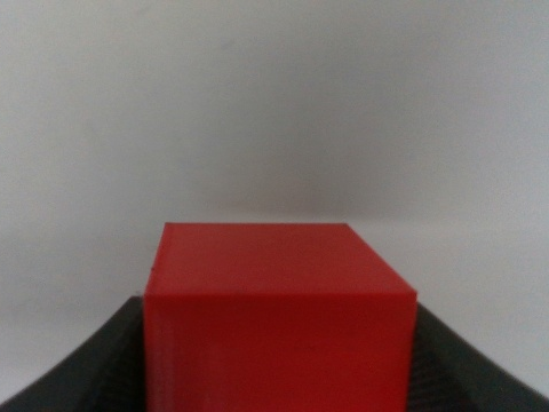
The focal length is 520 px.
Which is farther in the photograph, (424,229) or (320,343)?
(424,229)

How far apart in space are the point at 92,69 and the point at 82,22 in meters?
0.015

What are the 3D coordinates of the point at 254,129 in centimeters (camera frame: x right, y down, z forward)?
(-0.7, -2.6, 17.6)

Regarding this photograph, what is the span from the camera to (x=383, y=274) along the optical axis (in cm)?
11.5

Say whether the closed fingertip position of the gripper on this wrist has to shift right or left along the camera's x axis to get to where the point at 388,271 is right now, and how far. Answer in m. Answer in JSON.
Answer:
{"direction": "right", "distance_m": 0.027}

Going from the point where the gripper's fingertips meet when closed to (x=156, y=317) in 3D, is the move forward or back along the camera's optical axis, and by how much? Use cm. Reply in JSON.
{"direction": "back", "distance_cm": 2.4}

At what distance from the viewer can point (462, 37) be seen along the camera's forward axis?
0.174 meters

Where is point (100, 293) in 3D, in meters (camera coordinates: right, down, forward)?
(-0.064, 0.032, 0.186)

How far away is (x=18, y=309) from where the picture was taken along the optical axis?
0.608ft

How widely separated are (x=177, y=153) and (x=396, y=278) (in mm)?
92

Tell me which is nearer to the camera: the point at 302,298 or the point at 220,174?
the point at 302,298

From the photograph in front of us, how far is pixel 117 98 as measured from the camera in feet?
0.561

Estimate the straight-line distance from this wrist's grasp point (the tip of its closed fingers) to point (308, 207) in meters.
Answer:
0.072

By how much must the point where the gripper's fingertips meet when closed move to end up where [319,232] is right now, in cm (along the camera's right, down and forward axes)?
(1.4, -2.4, 2.6)

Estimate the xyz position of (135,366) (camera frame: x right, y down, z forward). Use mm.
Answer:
(-27, 31, 99)

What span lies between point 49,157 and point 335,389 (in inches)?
4.97

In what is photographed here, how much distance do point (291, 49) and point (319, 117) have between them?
0.024m

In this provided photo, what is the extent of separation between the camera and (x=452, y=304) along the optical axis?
7.66 inches

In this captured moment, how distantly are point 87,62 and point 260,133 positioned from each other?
0.062 metres

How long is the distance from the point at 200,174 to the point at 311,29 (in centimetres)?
6.0

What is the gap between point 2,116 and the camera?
0.170 meters

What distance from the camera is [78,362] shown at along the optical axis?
3.33 inches

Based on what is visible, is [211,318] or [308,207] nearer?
[211,318]

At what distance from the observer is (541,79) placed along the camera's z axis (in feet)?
0.586

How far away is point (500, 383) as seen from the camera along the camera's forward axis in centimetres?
8.5
